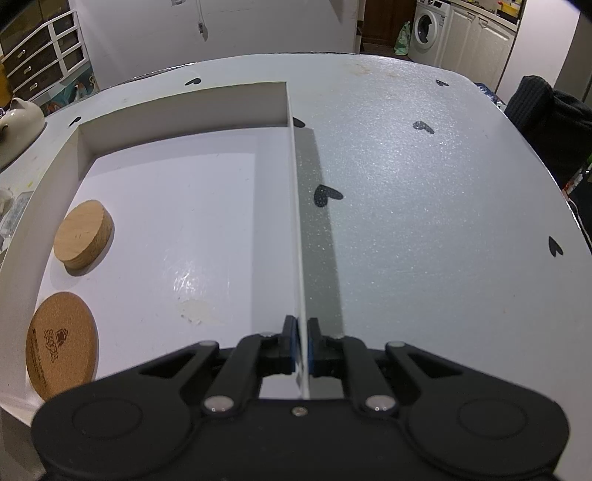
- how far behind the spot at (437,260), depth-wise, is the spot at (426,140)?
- 77 mm
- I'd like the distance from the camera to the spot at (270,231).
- 203 mm
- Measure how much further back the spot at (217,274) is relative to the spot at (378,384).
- 123 mm
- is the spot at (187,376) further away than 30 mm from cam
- yes
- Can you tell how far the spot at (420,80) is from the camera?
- 358 mm
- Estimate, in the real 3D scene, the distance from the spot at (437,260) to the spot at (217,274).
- 163 mm
